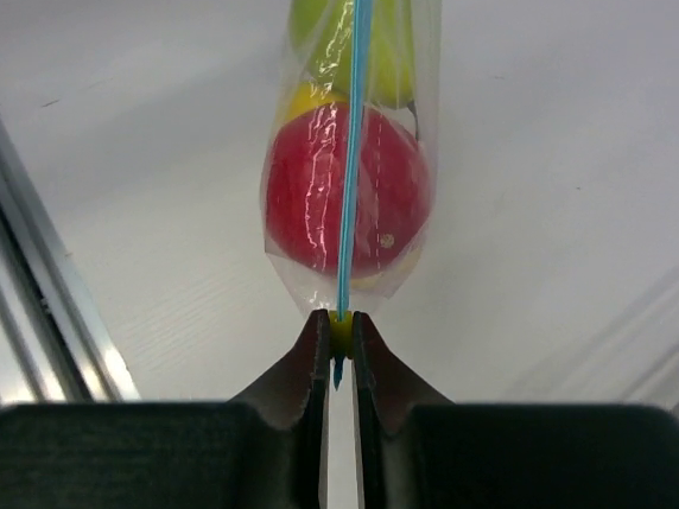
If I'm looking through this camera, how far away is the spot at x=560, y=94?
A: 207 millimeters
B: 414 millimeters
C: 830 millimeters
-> B
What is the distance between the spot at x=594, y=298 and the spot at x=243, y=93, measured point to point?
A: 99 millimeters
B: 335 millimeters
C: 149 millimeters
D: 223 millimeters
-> B
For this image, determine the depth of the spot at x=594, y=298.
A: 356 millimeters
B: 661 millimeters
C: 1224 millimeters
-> A
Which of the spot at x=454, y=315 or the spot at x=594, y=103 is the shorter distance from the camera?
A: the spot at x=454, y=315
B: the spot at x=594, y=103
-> A
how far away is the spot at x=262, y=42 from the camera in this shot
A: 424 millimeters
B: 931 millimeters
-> A
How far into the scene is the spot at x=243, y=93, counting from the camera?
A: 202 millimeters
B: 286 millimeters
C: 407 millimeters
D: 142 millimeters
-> C
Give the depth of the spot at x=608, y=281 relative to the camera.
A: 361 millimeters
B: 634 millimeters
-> A
